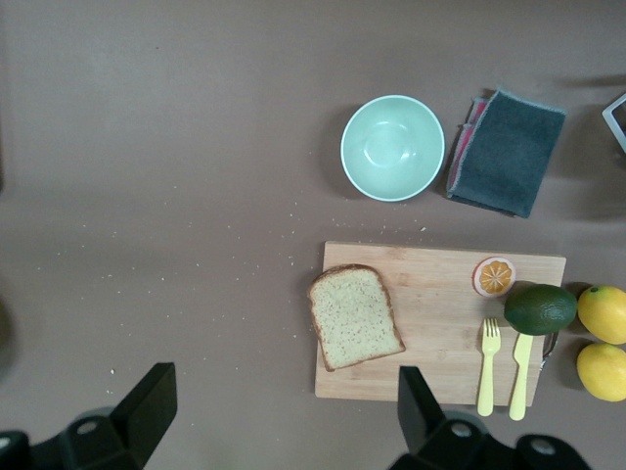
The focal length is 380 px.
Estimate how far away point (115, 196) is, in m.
0.50
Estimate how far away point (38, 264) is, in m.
0.53
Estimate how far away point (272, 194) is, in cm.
50.2
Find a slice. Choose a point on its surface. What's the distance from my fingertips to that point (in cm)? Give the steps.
Where the fingertips would meet: pixel (290, 374), depth ≈ 16.4 cm
Slice: pixel (348, 296), depth ≈ 50.2 cm
Forward = object depth - fingertip depth = 50.2 - 16.4 = 33.8 cm
Right of the fingertips ≈ 5.5 cm
Down from the fingertips ≈ 1.9 cm
Distance = sqrt(forward^2 + right^2 + down^2) = sqrt(33.8^2 + 5.5^2 + 1.9^2) = 34.3 cm
